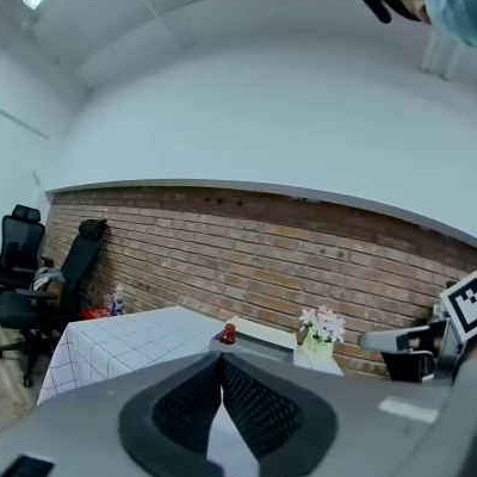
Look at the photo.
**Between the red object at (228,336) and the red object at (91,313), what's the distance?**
0.984 m

